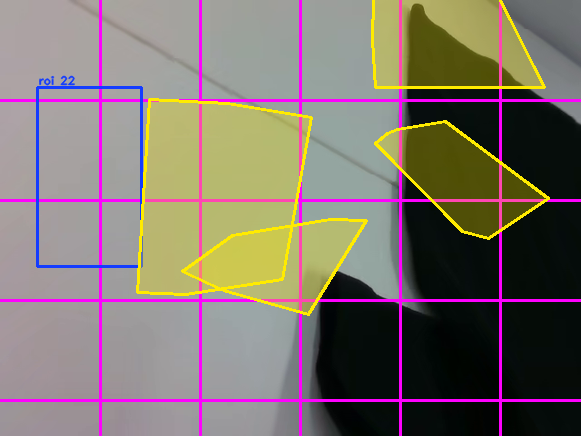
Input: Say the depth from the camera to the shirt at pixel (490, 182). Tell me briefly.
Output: Approximately 40.1cm.
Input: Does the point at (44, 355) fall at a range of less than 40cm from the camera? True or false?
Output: True.
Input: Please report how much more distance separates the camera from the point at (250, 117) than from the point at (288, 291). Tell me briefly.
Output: That's about 6.8cm.
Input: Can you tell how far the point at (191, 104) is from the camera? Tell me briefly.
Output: Roughly 28.8cm.
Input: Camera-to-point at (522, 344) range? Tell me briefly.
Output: Close to 29.6cm.
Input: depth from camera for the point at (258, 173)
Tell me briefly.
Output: 28.2cm or so.
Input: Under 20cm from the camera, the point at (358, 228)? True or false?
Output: False.
